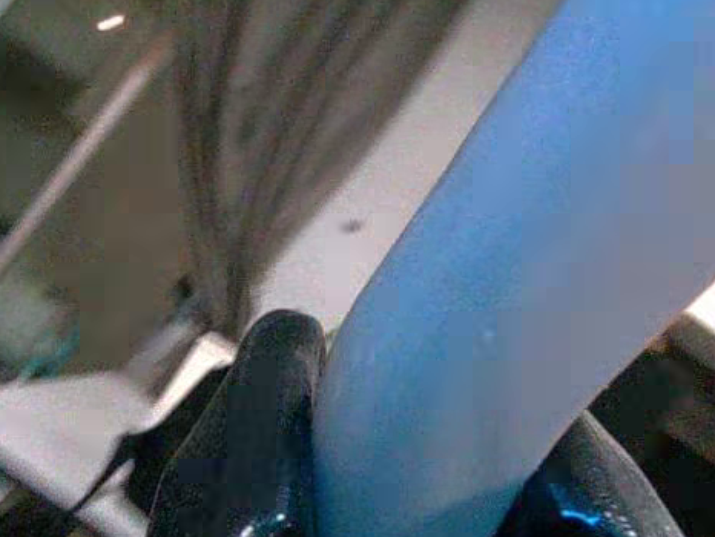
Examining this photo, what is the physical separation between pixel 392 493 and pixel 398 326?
0.060ft

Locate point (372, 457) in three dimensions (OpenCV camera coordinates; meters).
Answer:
(0.001, 0.019, 0.062)

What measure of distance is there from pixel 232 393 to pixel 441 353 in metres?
0.02

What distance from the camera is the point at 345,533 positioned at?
0.209 ft

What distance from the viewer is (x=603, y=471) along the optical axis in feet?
0.20

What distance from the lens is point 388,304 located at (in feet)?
0.19

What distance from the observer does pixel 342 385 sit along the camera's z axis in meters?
0.06

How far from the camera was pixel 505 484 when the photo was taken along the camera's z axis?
0.06 meters

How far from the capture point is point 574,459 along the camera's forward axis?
0.06 m

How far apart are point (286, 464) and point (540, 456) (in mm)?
24

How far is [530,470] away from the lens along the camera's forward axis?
0.195 feet

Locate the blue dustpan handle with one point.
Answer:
(556, 240)

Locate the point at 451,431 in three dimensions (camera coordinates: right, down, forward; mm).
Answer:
(9, 16, 61)

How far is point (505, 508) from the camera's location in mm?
62
